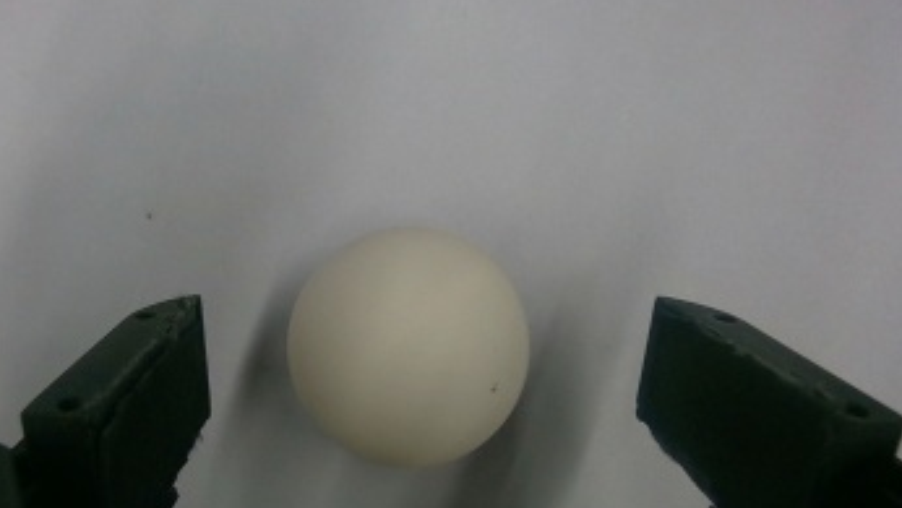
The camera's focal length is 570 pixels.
Q1. Let's figure out how wide the white ball seen at <407, 334> is. (in inches)
A1. Approximately 1.4 in.

